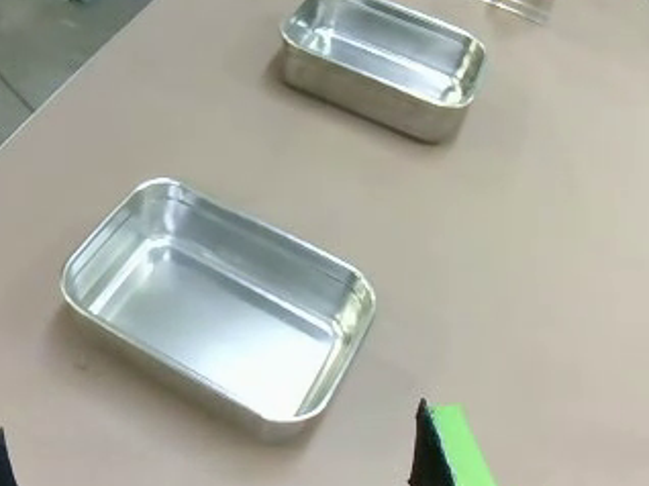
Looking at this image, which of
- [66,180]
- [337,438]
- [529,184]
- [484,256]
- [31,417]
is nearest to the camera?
[31,417]

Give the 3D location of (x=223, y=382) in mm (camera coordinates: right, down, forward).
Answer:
(-65, 93, 481)

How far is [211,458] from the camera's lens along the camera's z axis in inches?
17.53

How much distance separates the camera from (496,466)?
48.6 cm

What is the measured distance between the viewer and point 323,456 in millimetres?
464

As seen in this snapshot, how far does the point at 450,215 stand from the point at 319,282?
161 mm

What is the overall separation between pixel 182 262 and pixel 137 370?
3.79 inches

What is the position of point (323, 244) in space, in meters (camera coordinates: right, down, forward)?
(0.000, 0.001, 0.574)

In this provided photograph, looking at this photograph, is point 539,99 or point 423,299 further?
point 539,99

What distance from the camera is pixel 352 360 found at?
48.3cm

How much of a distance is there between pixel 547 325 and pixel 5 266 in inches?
16.41

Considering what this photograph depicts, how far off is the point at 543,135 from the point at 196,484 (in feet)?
1.60

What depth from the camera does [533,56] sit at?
810mm

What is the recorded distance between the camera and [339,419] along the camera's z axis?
1.587ft

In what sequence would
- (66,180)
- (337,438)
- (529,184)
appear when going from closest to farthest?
(337,438)
(66,180)
(529,184)

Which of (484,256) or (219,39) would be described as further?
(219,39)

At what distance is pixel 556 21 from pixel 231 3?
1.351ft

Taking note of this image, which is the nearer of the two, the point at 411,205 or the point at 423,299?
the point at 423,299

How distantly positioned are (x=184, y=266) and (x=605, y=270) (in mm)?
363

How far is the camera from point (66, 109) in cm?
60.5

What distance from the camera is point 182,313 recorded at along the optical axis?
19.97 inches

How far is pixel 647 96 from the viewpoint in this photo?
2.694 ft

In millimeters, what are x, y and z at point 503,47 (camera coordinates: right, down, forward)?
(207, -217, 809)
